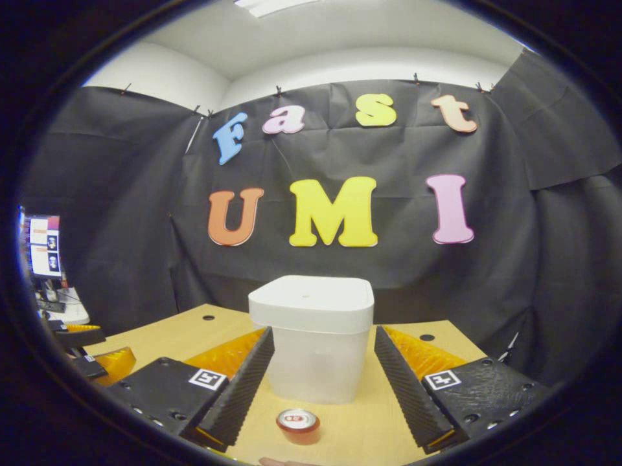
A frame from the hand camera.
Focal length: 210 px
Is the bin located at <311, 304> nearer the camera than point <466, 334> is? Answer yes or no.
yes
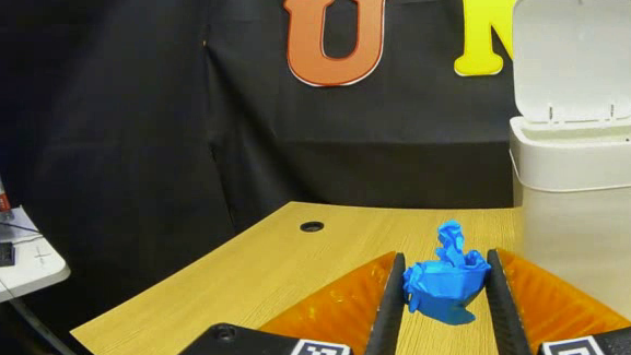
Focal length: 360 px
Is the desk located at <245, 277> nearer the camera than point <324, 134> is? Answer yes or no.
yes
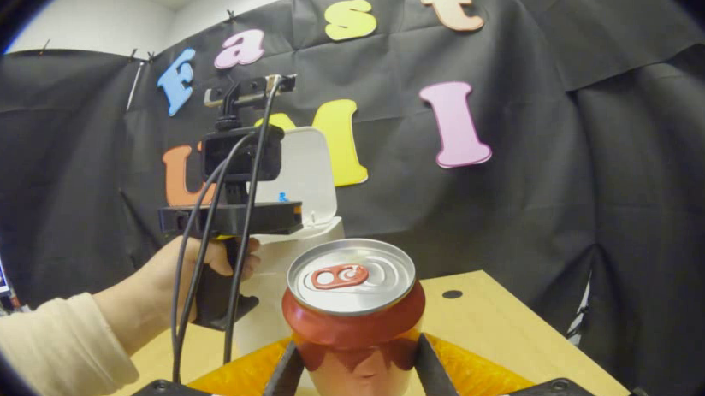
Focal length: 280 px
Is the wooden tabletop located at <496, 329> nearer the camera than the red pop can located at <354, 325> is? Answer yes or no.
no
